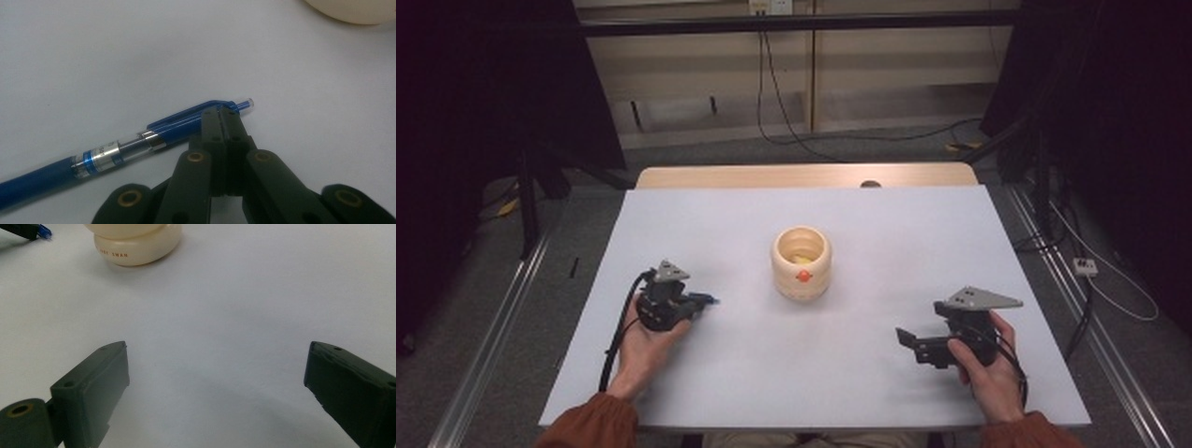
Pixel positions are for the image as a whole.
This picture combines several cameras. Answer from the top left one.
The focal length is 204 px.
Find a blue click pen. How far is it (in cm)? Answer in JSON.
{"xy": [141, 144], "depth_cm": 10.2}
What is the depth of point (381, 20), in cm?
15.0
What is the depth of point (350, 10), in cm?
14.5
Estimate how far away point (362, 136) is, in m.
0.120
